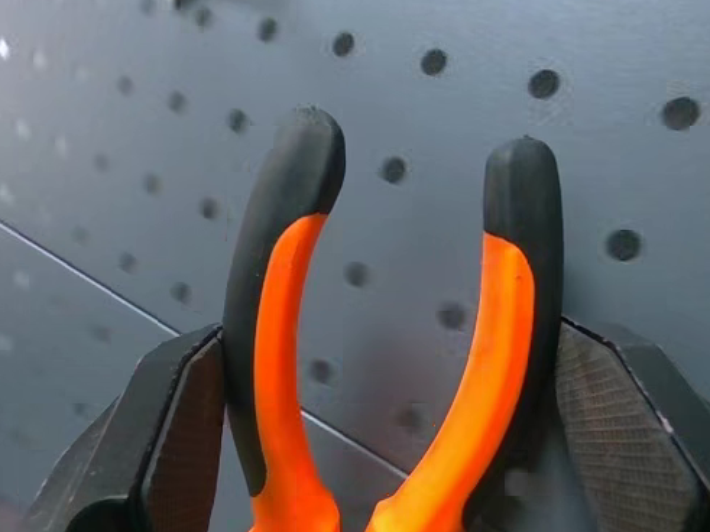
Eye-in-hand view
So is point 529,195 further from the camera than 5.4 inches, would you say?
Nope.
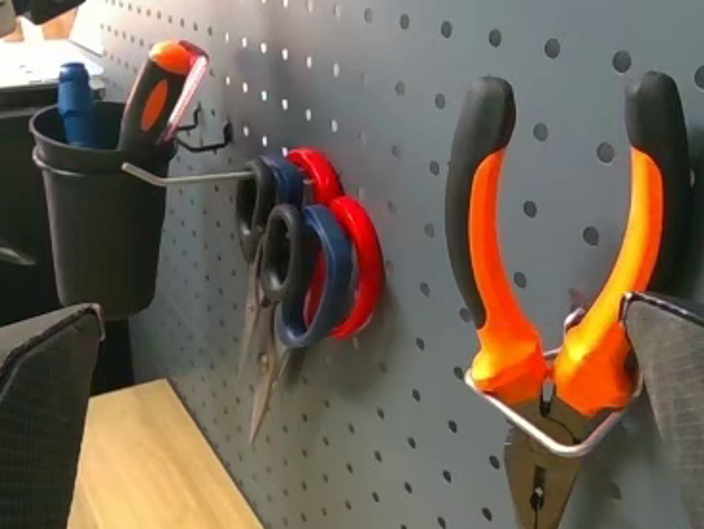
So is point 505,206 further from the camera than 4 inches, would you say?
Yep.
